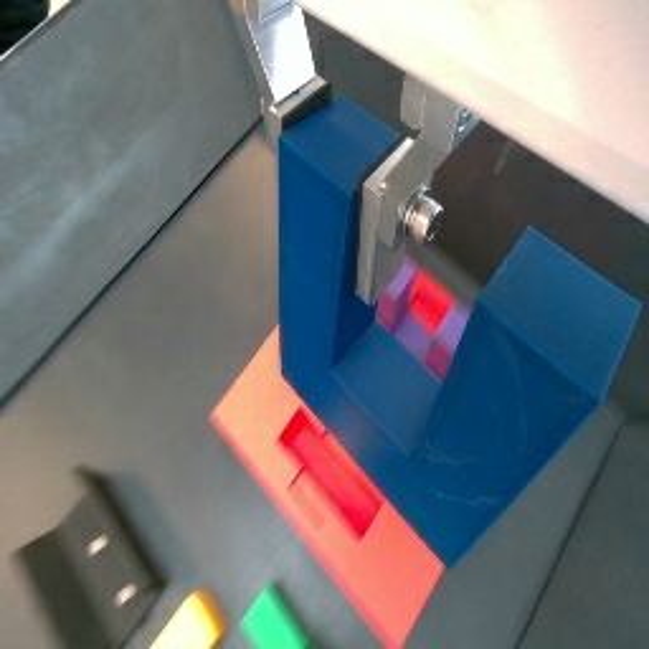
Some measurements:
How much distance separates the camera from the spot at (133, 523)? 16.4 inches
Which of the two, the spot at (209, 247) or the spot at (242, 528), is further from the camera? the spot at (209, 247)
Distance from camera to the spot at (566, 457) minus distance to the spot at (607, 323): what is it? 12.4 inches
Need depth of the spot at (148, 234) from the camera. 20.6 inches
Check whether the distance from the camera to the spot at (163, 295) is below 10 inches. no
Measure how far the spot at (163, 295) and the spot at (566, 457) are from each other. 19.0 inches
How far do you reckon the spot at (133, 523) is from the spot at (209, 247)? 10.3 inches
